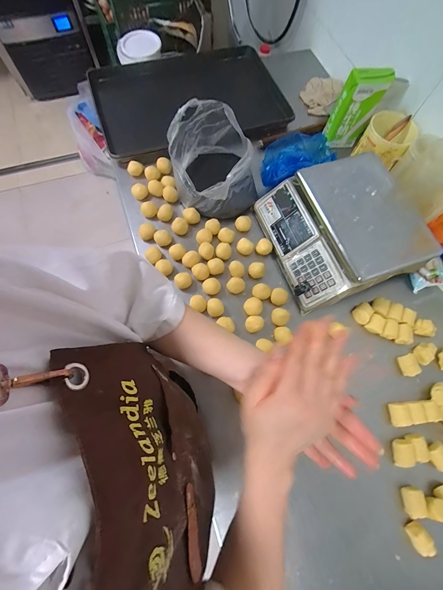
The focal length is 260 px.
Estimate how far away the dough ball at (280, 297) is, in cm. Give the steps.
Opposite edges: (279, 287), (279, 306)
Physical span ≈ 4.7 cm
Span in the image = 306 - 287 = 19 px
Depth = focal length × physical span / span in the image = 260 × 4.7 / 19 = 64.3 cm
